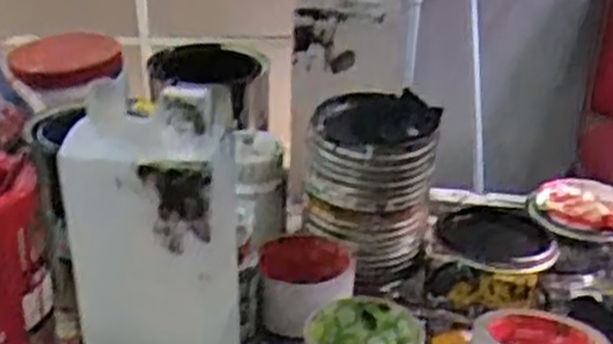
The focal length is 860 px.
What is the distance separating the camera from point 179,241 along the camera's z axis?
50.9cm

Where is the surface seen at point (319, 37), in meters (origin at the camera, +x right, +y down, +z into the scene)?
(0.011, -0.114, 0.751)

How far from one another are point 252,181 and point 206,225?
0.220m

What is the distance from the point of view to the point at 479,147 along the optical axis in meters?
2.519

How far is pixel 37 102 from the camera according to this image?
704mm

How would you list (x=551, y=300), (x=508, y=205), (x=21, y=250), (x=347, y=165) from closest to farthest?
1. (x=21, y=250)
2. (x=347, y=165)
3. (x=551, y=300)
4. (x=508, y=205)

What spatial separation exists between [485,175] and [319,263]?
6.586ft

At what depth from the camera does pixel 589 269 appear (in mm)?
783

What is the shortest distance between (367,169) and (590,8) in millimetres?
1852

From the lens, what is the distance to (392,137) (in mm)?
728

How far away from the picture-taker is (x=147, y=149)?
501 mm

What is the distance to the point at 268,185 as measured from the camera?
0.728 m

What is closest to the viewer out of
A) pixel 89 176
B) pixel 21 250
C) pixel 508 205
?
pixel 89 176

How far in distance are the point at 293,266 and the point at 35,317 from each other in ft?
0.683

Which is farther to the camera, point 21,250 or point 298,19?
point 298,19

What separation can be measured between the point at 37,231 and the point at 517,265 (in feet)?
1.221

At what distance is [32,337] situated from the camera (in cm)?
60.1

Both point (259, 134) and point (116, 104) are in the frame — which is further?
point (259, 134)

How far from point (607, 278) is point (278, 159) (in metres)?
0.317

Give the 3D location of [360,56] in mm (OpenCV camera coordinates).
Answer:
(47, -101, 768)

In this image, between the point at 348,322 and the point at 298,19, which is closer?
the point at 348,322

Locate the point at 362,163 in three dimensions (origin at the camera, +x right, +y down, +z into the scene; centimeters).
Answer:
(4.3, -0.6, 66.1)

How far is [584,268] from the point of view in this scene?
0.783m
